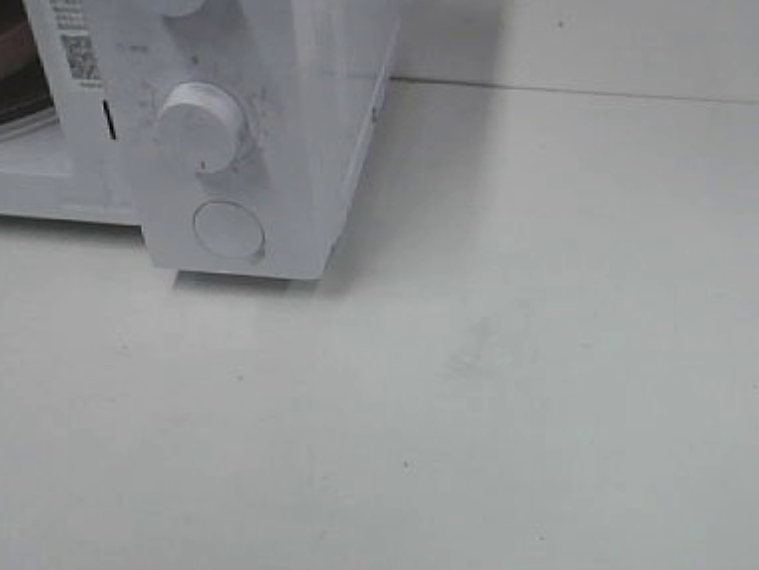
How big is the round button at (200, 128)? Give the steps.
Actual size ≈ 3.9 cm
Edges: (179, 163), (223, 92)
Size in the image = √((223 − 179)² + (163 − 92)²) = 84 px
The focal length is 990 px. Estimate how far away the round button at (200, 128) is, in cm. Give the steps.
Depth = focal length × actual size / size in the image = 990 × 3.9 / 84 = 46.0 cm
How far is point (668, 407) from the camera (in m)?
0.499
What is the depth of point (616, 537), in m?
0.445
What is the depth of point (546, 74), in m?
0.712
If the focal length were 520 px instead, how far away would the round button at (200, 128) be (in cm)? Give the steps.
Depth = focal length × actual size / size in the image = 520 × 3.9 / 84 = 24.1 cm
